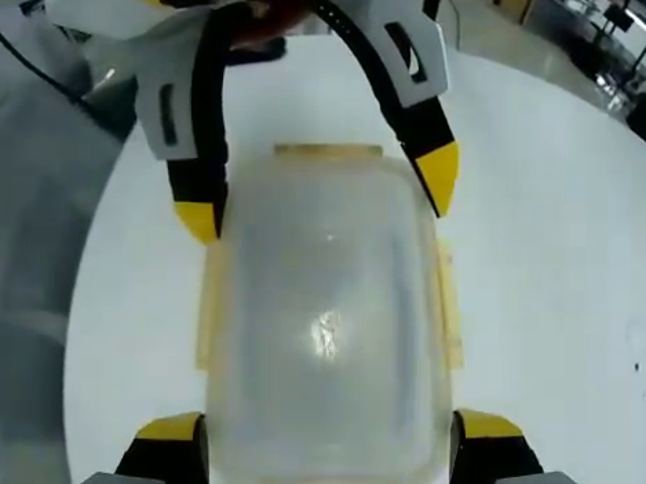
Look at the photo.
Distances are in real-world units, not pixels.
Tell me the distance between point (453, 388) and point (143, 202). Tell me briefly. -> Roughly 30.3 cm.
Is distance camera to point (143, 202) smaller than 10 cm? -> No
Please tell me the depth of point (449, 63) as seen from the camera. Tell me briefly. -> About 34.9 cm from the camera.
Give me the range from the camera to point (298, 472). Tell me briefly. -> The depth is 11.6 cm.
